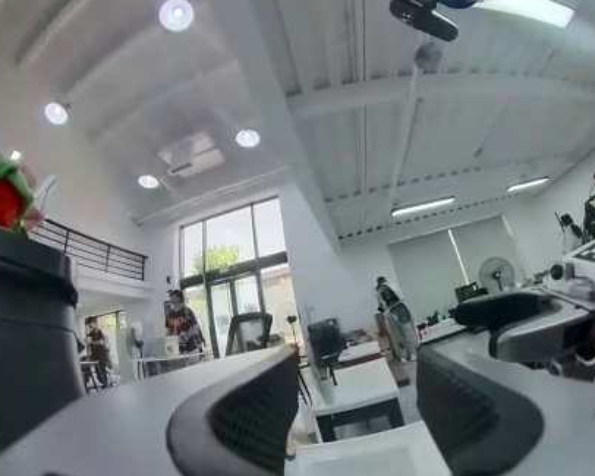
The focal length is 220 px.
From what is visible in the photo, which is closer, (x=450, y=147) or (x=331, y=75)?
(x=331, y=75)

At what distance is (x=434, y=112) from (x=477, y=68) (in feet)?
2.071

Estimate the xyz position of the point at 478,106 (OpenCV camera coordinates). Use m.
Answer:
(1.910, -1.536, 1.715)

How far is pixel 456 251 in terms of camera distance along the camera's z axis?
4427mm

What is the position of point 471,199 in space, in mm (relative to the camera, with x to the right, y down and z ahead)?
(4022, -957, 4132)

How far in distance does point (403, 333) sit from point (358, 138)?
3623 mm

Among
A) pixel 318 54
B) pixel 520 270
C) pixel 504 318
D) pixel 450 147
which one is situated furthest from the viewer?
pixel 520 270

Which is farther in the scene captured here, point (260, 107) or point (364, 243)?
point (364, 243)

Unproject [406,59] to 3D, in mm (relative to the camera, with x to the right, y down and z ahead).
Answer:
(794, -1489, 1370)

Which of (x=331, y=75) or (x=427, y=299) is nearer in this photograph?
(x=331, y=75)

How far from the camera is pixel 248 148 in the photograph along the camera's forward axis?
17.932ft

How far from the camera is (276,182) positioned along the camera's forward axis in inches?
238.62

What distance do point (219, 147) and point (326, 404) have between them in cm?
570.6

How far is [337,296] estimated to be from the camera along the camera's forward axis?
4.761 meters

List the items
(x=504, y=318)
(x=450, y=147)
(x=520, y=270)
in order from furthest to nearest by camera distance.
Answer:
(x=520, y=270), (x=450, y=147), (x=504, y=318)

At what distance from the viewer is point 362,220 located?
4396mm

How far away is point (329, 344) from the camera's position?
4.063 metres

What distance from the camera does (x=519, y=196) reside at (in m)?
4.163

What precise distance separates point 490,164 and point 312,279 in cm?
433.2

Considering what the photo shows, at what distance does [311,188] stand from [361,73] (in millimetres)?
1394

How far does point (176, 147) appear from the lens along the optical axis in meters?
5.058

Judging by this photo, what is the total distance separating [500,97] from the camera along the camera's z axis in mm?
1545

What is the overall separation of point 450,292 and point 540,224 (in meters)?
3.353
